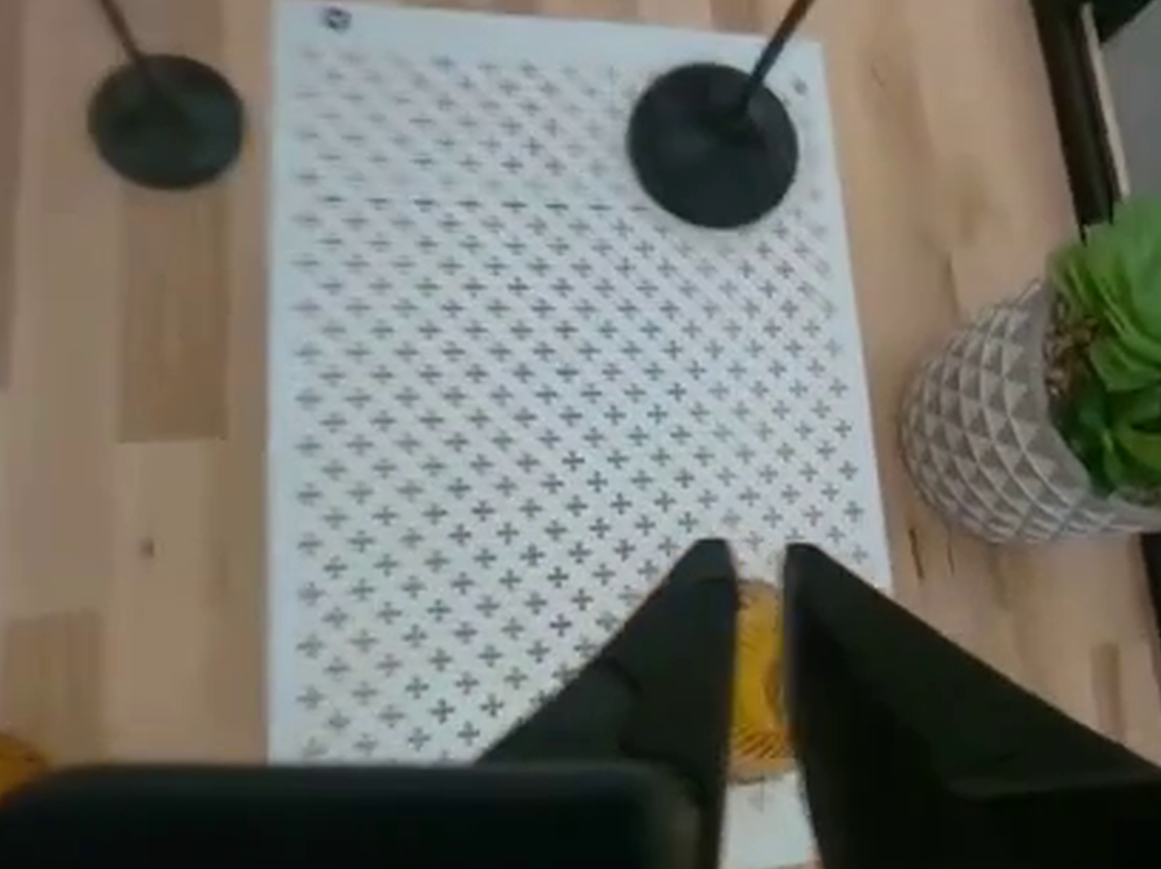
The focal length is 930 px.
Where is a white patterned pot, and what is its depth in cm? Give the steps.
Pixel: (994, 464)
Edges: (948, 343), (1095, 535)
Apparent span = √((1095 - 948)² + (535 - 343)²) = 242 px
Actual span ≈ 11.5 cm
Depth = focal length · actual span / apparent span = 930 · 11.5 / 242 = 44.2 cm
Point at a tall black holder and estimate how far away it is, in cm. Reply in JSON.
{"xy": [168, 117], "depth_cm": 45.0}
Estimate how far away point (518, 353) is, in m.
0.331
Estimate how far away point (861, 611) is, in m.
0.083
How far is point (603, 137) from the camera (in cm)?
35.9
